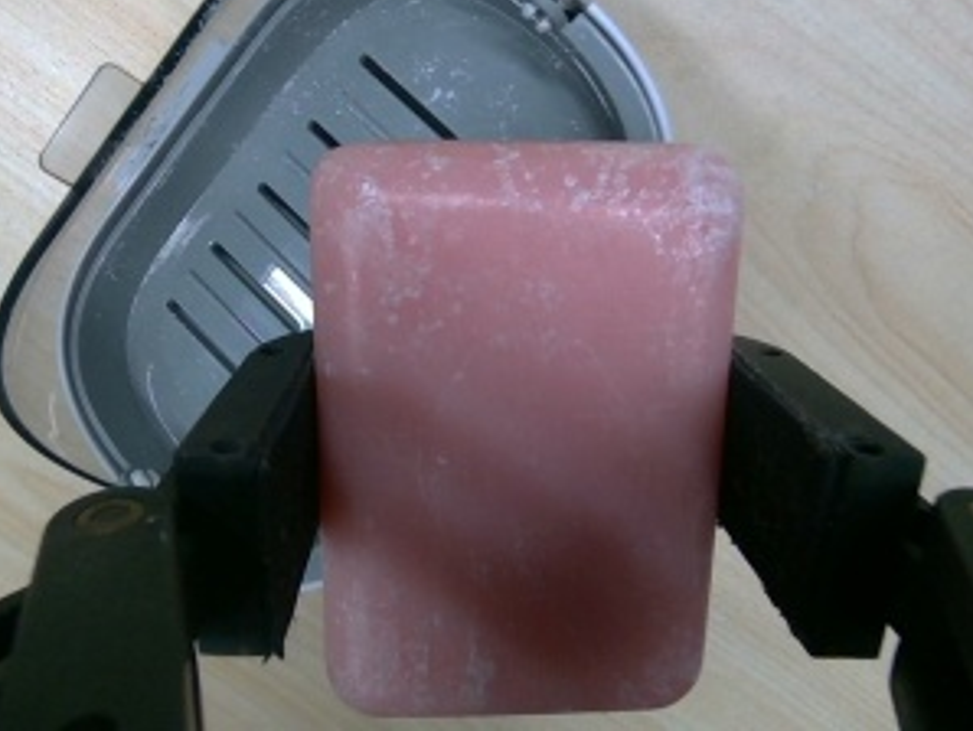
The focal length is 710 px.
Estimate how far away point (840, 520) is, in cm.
7.0
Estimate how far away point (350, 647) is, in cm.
8.6
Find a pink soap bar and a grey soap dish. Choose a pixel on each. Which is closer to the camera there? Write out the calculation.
Pink soap bar: at (527, 262), depth ≈ 7.7 cm
Grey soap dish: at (360, 44), depth ≈ 13.8 cm
Depths: 7.7 < 13.8
Closer: pink soap bar
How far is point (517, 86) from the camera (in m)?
0.13
